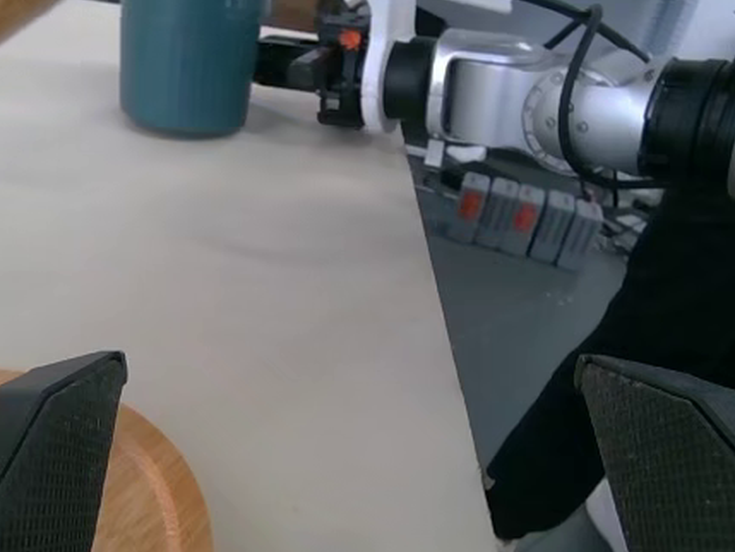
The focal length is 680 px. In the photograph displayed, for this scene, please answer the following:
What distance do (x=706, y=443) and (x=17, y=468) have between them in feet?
0.24

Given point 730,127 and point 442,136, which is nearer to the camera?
point 730,127

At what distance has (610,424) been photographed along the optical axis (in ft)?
0.32

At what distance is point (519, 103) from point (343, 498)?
0.28m

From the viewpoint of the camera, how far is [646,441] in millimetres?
86

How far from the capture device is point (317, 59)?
441mm

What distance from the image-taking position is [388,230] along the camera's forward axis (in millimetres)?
342

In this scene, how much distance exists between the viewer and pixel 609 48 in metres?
0.39

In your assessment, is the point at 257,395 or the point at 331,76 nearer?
the point at 257,395

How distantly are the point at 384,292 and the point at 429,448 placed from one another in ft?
0.31

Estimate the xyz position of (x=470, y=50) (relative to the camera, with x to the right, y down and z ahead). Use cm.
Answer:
(5.8, -12.9, 40.4)

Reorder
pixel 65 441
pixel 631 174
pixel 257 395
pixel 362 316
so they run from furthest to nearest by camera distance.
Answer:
pixel 631 174 → pixel 362 316 → pixel 257 395 → pixel 65 441

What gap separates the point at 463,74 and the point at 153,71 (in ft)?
0.59

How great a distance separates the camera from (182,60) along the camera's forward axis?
395 millimetres

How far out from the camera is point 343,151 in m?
0.41

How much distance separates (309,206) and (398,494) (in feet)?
0.61

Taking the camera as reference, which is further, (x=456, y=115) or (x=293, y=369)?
(x=456, y=115)

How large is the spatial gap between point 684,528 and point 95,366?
0.08 meters

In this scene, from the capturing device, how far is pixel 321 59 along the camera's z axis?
44.1 centimetres

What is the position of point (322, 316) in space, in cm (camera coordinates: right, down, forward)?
(-1.8, 1.7, 27.5)

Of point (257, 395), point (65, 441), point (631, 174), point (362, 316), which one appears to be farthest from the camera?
point (631, 174)

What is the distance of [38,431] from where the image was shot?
67 mm

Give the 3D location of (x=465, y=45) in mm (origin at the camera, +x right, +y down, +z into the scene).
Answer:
(56, -134, 408)
